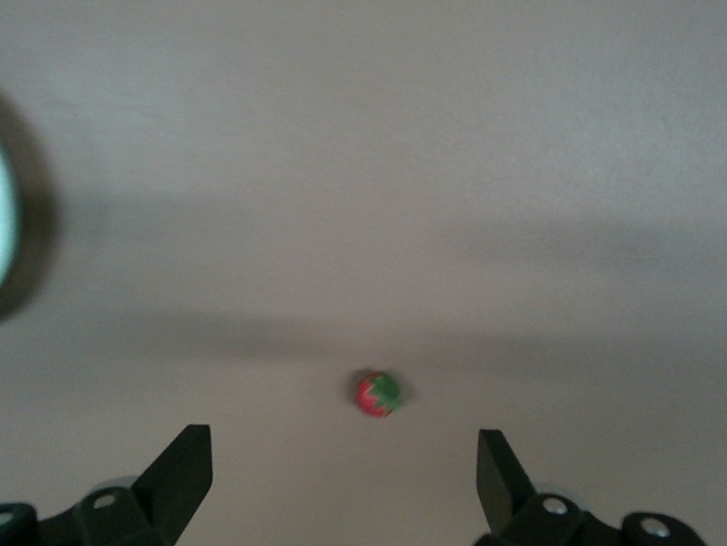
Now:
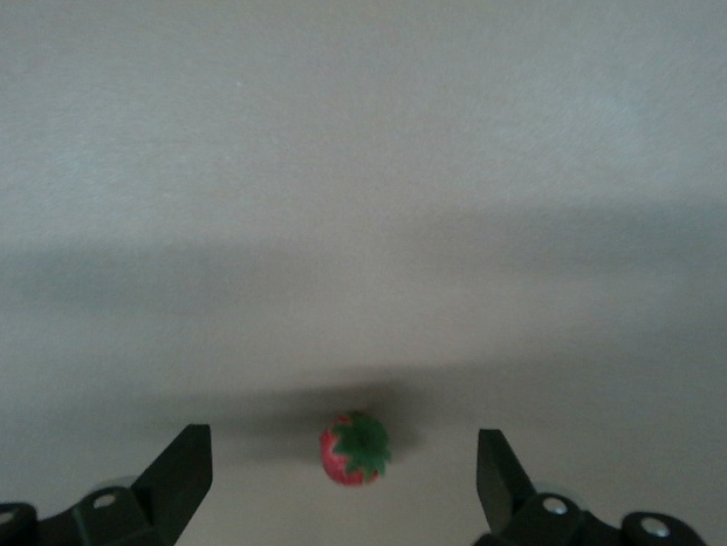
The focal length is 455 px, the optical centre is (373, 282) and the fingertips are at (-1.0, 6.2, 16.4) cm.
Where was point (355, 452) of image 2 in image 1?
[380, 395]
